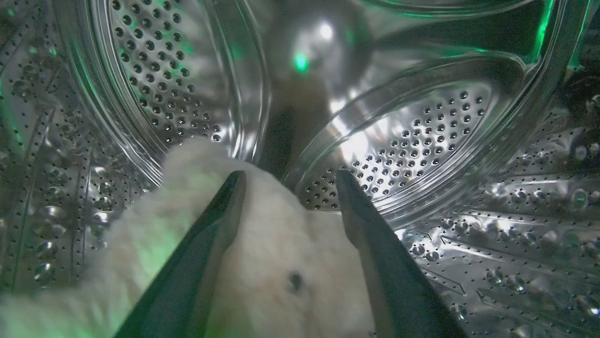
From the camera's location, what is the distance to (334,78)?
0.27 metres

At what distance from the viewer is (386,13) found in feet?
0.79

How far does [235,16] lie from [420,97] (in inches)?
9.17

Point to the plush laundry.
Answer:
(276,249)

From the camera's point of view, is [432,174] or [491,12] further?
[432,174]

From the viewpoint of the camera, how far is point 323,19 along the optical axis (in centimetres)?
24.2

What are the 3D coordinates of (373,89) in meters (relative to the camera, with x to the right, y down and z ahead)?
(0.094, -0.089, 0.277)

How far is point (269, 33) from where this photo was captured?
0.796ft

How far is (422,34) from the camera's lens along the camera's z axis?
24.7 centimetres

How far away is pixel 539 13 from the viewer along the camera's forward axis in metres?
0.23

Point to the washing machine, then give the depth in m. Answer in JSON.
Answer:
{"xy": [412, 136], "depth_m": 0.304}

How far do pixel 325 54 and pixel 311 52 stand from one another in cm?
1.6

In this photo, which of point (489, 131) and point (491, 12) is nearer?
point (491, 12)

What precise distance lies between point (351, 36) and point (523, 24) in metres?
0.19

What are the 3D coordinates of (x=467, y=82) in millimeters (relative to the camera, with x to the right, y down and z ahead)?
(208, -98, 270)

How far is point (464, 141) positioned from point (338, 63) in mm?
201

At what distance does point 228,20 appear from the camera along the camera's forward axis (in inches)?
9.24

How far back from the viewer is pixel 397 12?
239mm
